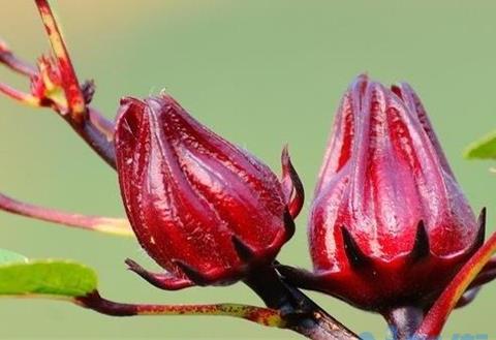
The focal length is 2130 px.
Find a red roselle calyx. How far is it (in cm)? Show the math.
Position in the image: (385, 206)
Edge pixels: (383, 86), (388, 311)
Apparent span = √((388 − 383)² + (311 − 86)²) = 225 px
True span ≈ 4.0 cm
Distance from the camera = focal length × true span / apparent span = 2130 × 4.0 / 225 = 37.9 cm
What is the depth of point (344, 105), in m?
0.394
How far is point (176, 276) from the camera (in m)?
0.374
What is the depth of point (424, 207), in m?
0.377
